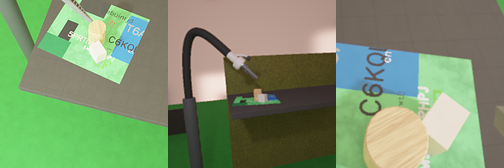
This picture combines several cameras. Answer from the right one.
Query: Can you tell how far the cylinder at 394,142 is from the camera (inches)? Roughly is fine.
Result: 7 inches
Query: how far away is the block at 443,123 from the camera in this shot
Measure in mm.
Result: 230 millimeters
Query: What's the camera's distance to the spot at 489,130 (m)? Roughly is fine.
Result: 0.29 meters
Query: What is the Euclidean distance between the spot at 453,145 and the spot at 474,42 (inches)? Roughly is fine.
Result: 6 inches
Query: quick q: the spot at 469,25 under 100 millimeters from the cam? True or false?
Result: False
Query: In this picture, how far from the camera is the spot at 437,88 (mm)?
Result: 294 millimeters
